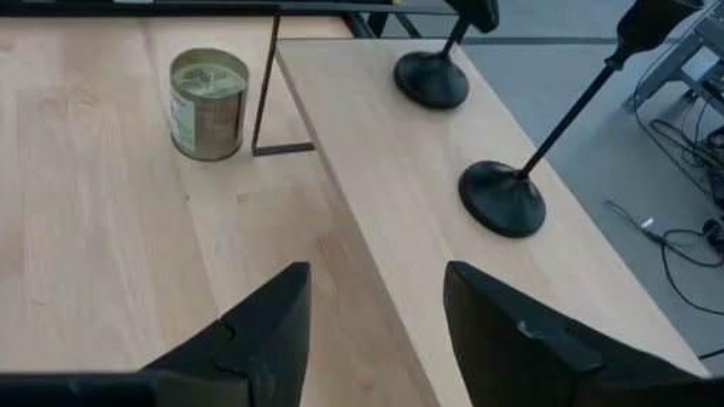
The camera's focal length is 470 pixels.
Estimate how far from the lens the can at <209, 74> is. 455 millimeters
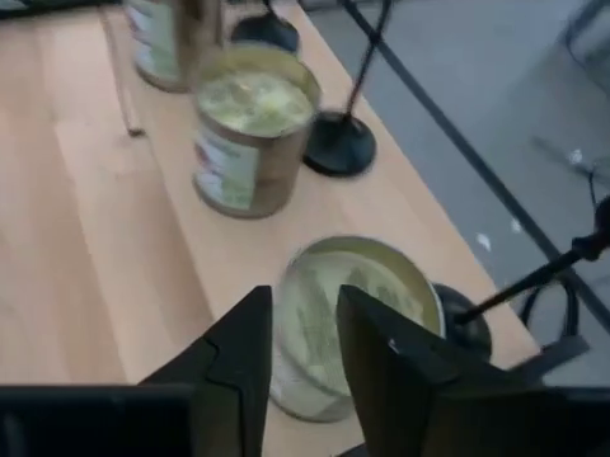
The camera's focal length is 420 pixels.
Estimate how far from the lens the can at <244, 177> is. 255 millimeters
